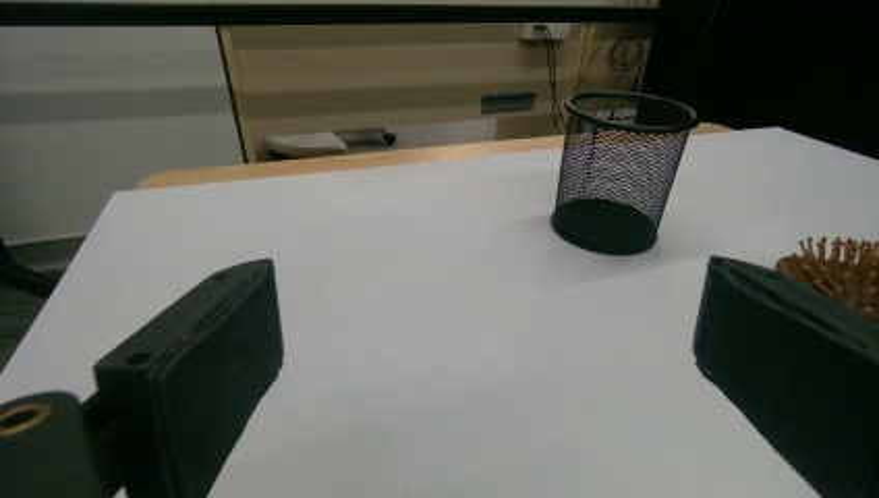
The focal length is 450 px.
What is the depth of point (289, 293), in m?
0.284
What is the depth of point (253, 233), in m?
0.346
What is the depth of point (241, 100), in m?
1.329
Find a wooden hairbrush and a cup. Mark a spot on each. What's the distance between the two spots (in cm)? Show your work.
Wooden hairbrush: pixel (838, 268), depth ≈ 26.8 cm
Cup: pixel (631, 127), depth ≈ 28.2 cm
Difference across the image ≈ 14.8 cm
Depth difference = 28.2 − 26.8 = 1.4 cm
Total distance = √(difference across the image² + depth difference²) = √(14.8² + 1.4²) = 14.9 cm
